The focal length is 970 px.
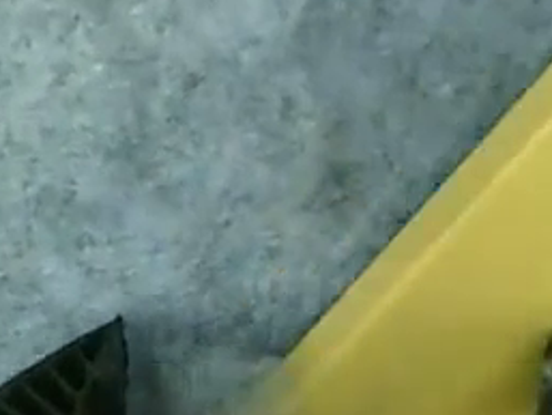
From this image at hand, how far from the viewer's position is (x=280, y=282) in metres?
0.11

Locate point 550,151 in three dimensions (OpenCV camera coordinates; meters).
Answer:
(0.027, -0.006, 0.100)

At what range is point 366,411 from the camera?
0.363 ft

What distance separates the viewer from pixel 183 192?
0.347ft

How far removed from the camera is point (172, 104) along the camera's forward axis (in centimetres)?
10.1

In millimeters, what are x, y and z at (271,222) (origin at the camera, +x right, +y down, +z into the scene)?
(0, 2, 109)

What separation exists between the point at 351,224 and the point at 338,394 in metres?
0.02

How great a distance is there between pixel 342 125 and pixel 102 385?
0.04 m

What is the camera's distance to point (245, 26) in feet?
0.32

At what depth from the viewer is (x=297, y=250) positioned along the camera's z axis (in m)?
0.11

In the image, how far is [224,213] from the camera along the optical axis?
0.354 feet

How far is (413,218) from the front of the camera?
107 millimetres

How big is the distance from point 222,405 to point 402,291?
30 mm

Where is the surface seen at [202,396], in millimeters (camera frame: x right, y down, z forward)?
(-9, 23, 118)

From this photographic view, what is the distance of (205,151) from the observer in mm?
104

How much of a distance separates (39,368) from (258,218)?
0.03 m

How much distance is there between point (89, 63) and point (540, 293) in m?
0.05
